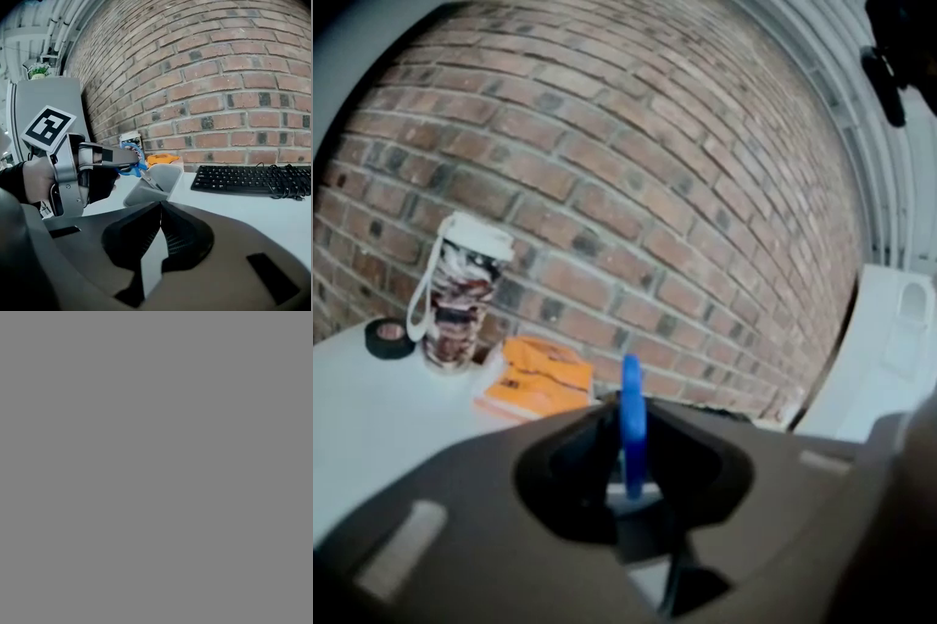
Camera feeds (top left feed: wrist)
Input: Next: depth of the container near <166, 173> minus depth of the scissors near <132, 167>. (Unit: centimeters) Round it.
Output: 4 centimeters.
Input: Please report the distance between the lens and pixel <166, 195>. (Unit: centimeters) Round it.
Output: 16 centimeters.
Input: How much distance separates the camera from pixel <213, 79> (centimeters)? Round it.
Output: 20 centimeters.
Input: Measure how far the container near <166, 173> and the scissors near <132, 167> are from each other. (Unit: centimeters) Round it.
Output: 9 centimeters.
